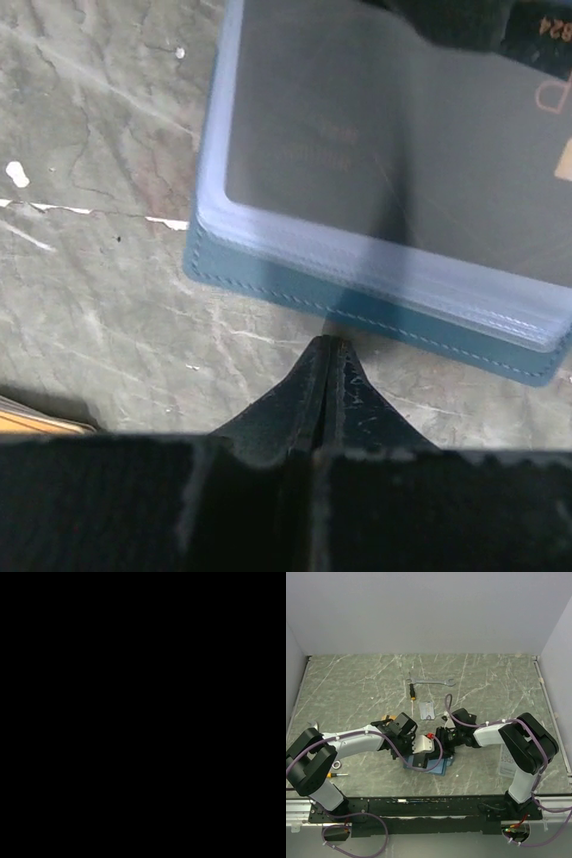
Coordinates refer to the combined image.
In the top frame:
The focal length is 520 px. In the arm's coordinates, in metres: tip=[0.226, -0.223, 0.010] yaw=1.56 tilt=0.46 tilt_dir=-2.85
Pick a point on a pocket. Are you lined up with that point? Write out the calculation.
Pocket: at (520, 312)
Going straight down, the gripper lands at: (336, 343)
Error right in the picture: about 0.049 m
Error up in the picture: about 0.020 m
Picture right, in the arm's axes = (cos(yaw), sin(yaw)) = (cos(1.56), sin(1.56)) = (0.011, 1.000)
Picture up, in the arm's axes = (-sin(yaw), cos(yaw)) = (-1.000, 0.011)
Move = error right * picture right + error up * picture up = 0.049 * (0.011, 1.000) + 0.020 * (-1.000, 0.011) = (-0.019, 0.049) m
Goal = tip + move = (0.226, -0.223) + (-0.019, 0.049) = (0.207, -0.174) m
Distance to move = sqrt((-0.019)^2 + 0.049^2) = 0.053 m
Lined up (within 0.02 m)? 0.053 >= 0.02, so no
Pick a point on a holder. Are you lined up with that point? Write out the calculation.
Holder: at (378, 312)
Going straight down, the gripper lands at: (336, 343)
Error right in the picture: about 0.013 m
Error up in the picture: about 0.016 m
Picture right, in the arm's axes = (cos(yaw), sin(yaw)) = (cos(1.56), sin(1.56)) = (0.011, 1.000)
Picture up, in the arm's axes = (-sin(yaw), cos(yaw)) = (-1.000, 0.011)
Move = error right * picture right + error up * picture up = 0.013 * (0.011, 1.000) + 0.016 * (-1.000, 0.011) = (-0.016, 0.013) m
Goal = tip + move = (0.226, -0.223) + (-0.016, 0.013) = (0.210, -0.210) m
Distance to move = sqrt((-0.016)^2 + 0.013^2) = 0.021 m
Lined up (within 0.02 m)? 0.021 >= 0.02, so no
